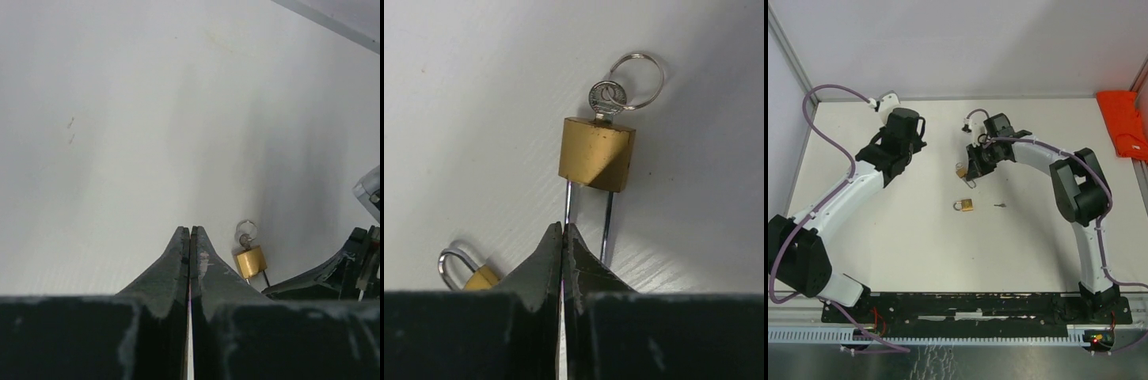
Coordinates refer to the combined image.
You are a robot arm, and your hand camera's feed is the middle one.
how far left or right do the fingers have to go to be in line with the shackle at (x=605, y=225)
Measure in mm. My estimate is 20 millimetres right.
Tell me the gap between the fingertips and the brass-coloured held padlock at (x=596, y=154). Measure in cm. About 3.8 centimetres straight-line.
